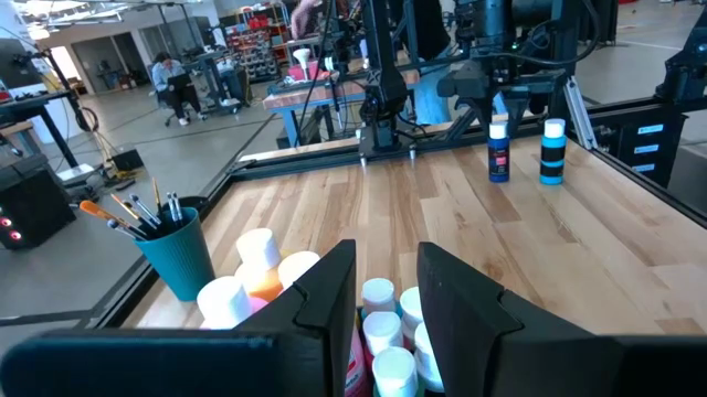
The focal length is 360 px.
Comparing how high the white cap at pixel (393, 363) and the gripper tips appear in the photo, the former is lower.
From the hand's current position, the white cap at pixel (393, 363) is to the right.
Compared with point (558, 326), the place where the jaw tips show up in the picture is higher.
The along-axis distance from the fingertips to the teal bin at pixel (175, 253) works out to 11.3in.
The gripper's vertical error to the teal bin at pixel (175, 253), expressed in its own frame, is 6.0in down.
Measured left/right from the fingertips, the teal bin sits 9.1in left.
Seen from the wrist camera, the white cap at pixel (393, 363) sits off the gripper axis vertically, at 4.5in down.
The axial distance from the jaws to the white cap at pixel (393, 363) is 3.0in.
